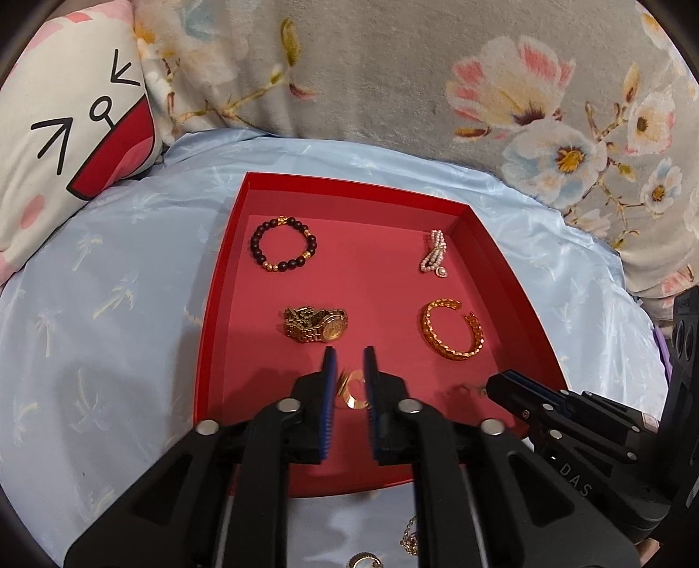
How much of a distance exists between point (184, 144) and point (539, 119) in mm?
559

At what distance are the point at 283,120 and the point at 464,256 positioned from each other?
0.314 meters

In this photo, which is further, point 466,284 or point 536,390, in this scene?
point 466,284

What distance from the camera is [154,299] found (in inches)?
6.55

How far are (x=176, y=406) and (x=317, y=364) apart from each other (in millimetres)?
98

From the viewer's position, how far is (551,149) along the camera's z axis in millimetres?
311

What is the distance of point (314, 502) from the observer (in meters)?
0.113

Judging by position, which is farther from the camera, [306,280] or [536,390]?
[306,280]

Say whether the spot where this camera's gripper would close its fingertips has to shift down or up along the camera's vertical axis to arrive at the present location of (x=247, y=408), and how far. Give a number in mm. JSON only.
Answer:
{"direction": "down", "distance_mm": 40}

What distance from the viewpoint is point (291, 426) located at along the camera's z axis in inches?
2.69

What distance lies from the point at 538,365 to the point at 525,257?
208mm

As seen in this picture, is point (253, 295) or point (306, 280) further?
point (306, 280)

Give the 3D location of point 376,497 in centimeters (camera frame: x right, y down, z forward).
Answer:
(1.6, 12.7, 12.1)

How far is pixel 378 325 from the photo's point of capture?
20.5 cm

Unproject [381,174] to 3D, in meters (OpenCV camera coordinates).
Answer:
(0.043, -0.146, 0.337)

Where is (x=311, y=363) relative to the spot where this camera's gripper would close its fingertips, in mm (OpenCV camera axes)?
(-25, 18, 41)

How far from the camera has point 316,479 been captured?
0.402 feet

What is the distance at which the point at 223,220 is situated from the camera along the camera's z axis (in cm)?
23.4

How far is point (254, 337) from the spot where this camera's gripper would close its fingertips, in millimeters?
77

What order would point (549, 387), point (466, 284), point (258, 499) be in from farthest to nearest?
point (466, 284)
point (549, 387)
point (258, 499)

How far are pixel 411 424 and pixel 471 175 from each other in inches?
16.25

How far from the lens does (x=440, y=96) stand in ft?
0.953

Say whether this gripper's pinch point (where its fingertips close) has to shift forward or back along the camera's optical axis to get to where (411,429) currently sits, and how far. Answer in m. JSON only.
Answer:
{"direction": "back", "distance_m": 0.064}

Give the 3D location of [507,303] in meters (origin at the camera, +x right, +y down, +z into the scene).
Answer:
(0.146, 0.018, 0.218)

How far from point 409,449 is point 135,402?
0.535 ft

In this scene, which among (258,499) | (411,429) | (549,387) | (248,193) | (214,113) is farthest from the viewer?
(214,113)

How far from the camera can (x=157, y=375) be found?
0.134 meters
